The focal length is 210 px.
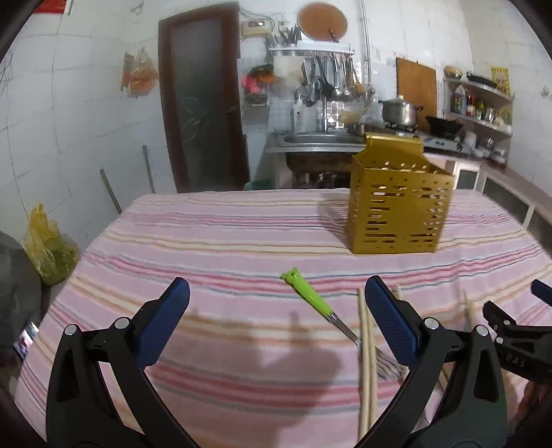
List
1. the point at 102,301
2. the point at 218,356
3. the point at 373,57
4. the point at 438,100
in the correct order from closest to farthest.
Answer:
1. the point at 218,356
2. the point at 102,301
3. the point at 373,57
4. the point at 438,100

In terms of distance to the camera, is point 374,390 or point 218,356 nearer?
point 374,390

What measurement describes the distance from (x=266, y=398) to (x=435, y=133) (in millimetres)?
1706

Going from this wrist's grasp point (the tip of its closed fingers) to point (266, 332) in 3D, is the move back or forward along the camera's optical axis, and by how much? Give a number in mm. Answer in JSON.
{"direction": "forward", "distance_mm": 63}

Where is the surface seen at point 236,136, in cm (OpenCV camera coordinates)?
(-29.8, -62.1, 149.7)

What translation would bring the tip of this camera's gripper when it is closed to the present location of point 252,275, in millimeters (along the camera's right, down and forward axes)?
(-30, 37, 133)

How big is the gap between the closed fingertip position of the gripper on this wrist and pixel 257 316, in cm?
10.7

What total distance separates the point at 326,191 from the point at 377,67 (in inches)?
56.67

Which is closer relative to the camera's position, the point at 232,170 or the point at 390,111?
the point at 390,111

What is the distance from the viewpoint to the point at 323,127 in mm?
1374

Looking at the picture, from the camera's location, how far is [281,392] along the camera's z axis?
0.446 feet

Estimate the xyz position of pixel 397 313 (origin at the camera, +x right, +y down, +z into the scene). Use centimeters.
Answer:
(5.0, 3.8, 7.1)

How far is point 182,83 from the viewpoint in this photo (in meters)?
1.27

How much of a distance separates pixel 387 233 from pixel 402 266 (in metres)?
0.05

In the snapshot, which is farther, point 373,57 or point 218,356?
point 373,57

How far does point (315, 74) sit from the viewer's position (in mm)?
1193

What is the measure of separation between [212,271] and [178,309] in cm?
18.7

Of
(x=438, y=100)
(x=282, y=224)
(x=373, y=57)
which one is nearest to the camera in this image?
(x=282, y=224)

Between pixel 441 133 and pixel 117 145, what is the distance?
228.7 centimetres

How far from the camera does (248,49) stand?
114.0cm

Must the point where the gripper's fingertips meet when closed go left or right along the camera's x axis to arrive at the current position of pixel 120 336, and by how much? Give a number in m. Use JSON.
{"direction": "left", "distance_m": 0.055}

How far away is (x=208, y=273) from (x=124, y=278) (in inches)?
5.30

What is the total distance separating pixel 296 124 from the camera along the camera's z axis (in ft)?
4.54

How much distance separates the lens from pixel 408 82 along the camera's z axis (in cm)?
118.8

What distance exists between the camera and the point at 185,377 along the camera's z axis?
0.14m

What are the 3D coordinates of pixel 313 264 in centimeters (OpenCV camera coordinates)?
(5.0, 5.9, 27.7)

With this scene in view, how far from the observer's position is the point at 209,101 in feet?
4.45
